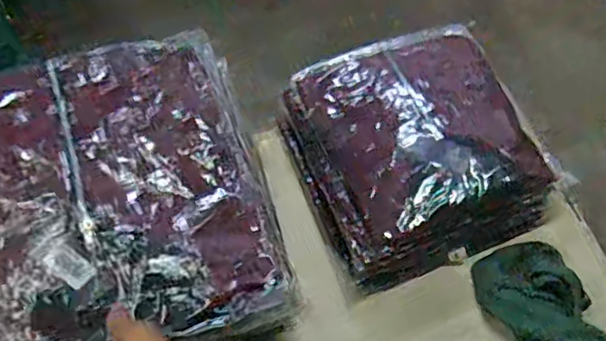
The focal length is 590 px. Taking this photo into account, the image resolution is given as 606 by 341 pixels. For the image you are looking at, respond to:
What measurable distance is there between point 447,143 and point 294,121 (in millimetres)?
235

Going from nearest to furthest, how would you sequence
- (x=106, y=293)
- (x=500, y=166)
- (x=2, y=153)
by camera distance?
(x=106, y=293)
(x=2, y=153)
(x=500, y=166)

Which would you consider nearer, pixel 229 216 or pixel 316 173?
pixel 229 216

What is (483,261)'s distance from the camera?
75.1cm

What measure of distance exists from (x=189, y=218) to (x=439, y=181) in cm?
31.9

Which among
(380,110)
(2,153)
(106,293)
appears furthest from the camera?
(380,110)

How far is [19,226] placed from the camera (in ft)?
1.93

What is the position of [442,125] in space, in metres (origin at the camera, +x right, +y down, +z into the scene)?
(0.188, -0.059, 0.775)

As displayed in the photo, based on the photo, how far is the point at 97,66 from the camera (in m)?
0.68

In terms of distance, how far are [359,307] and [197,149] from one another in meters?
0.30

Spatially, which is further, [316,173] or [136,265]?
[316,173]

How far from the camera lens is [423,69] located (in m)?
0.84

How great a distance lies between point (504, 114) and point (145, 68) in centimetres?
45.5

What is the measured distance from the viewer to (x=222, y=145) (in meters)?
0.65

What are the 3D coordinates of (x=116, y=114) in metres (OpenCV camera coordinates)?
(-0.183, -0.054, 0.643)

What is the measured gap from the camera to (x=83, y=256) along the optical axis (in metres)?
0.57

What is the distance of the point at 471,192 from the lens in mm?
733

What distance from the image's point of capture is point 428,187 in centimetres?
73.5

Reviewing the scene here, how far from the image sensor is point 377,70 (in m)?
0.86

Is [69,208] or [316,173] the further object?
[316,173]

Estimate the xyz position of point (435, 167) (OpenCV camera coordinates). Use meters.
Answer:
(0.173, -0.004, 0.745)

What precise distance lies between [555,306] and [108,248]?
0.53m

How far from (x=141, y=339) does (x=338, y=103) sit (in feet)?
1.59
